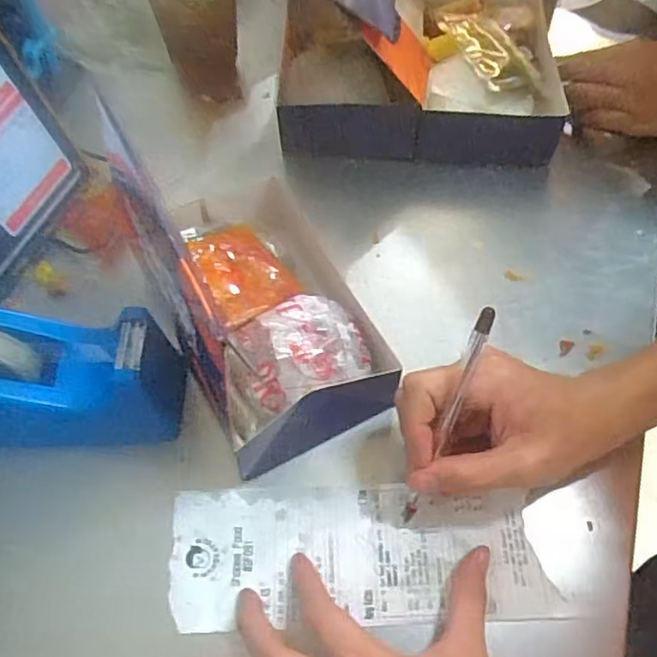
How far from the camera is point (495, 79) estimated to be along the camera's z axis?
1.531 feet

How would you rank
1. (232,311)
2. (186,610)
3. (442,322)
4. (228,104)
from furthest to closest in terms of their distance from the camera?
(228,104) → (442,322) → (232,311) → (186,610)

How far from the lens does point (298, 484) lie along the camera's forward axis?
14.52 inches

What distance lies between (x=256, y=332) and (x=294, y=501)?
0.10 metres

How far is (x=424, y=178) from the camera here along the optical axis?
49.8 centimetres

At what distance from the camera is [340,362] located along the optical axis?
1.173 ft

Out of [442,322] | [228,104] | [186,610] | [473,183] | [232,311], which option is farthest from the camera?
[228,104]

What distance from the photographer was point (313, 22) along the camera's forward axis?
19.35 inches

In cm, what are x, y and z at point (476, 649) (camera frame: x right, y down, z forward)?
(7.4, 16.0, 29.8)

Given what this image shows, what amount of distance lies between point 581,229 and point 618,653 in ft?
0.95

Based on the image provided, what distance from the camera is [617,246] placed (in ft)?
1.49

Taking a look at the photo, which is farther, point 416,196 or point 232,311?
point 416,196

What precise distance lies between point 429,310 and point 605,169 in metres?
0.19

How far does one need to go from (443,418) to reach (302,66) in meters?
0.30

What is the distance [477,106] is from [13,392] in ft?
1.22

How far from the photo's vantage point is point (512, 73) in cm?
48.0

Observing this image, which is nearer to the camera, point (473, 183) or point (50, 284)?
point (50, 284)

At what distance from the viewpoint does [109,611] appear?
13.62 inches

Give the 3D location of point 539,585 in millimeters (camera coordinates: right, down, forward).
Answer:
(119, 145, 338)

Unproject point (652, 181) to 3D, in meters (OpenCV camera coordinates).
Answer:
(0.253, -0.115, 0.476)

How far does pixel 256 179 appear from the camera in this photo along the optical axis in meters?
0.52

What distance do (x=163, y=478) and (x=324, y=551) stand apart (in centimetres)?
10.9

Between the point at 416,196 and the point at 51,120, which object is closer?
the point at 51,120
